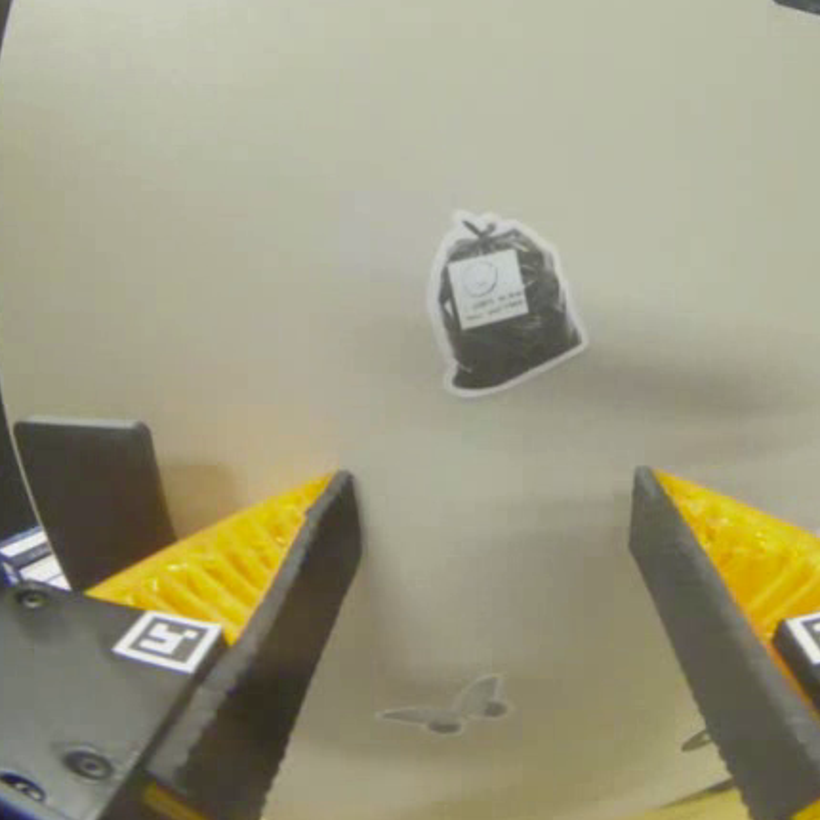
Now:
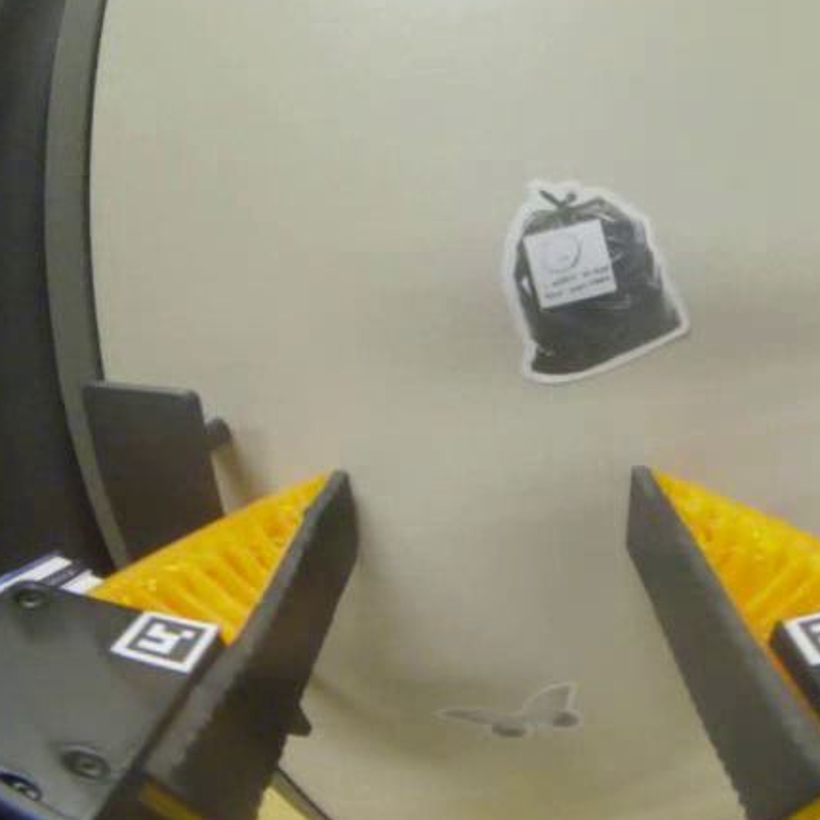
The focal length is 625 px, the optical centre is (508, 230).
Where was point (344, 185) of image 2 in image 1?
[283, 212]
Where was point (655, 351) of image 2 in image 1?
[559, 367]
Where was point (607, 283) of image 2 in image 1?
[520, 306]
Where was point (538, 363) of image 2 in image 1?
[459, 379]
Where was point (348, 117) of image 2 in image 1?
[288, 148]
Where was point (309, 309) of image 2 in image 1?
[252, 325]
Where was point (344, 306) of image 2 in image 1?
[281, 323]
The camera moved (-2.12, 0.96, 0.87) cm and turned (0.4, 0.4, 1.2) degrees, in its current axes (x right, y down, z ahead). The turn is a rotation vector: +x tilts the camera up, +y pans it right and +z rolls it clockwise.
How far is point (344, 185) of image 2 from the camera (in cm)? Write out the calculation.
Same point in image 1: (283, 212)
Lens distortion: too large to triangulate
Depth by eye ≈ 15.2 cm
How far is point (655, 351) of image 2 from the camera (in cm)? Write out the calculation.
Same point in image 1: (559, 367)
Lens distortion: too large to triangulate
Depth by eye ≈ 14.3 cm
